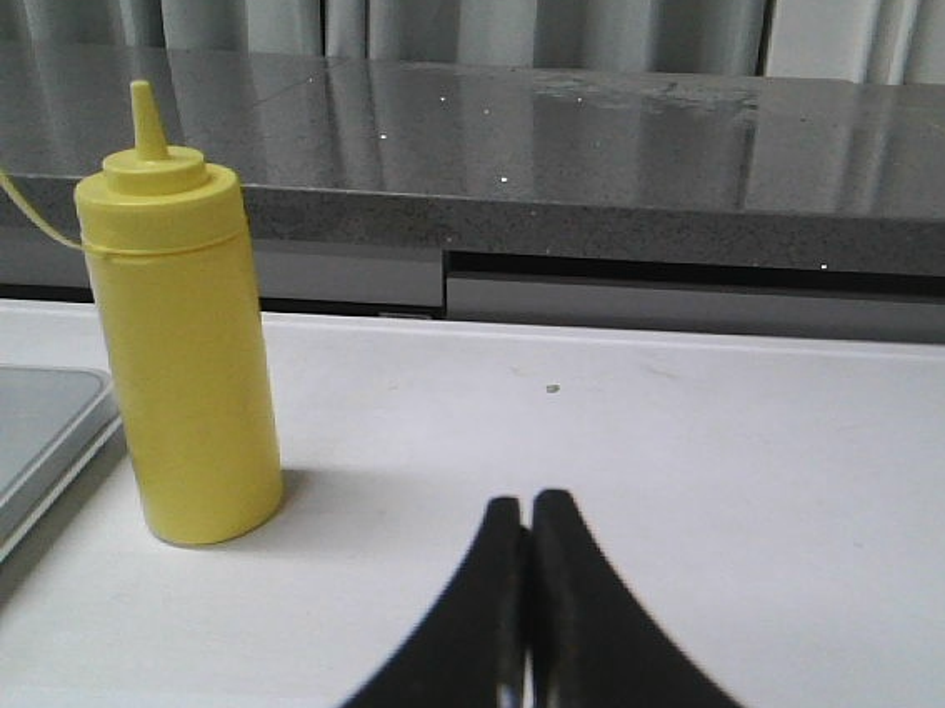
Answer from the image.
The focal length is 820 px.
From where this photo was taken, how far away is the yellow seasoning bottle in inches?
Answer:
12.0in.
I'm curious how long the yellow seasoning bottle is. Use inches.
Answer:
7.8in.
